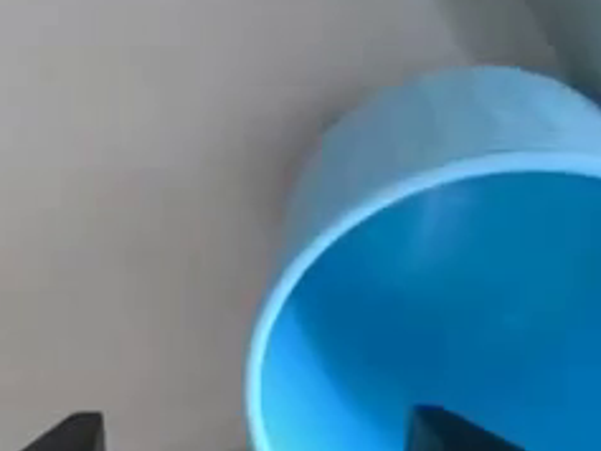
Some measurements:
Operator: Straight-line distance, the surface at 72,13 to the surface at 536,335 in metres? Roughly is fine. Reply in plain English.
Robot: roughly 0.14 meters
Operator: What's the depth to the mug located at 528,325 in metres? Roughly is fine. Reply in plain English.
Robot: Roughly 0.22 meters from the viewpoint.
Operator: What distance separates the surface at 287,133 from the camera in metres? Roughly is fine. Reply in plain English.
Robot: I'd say 0.22 meters.
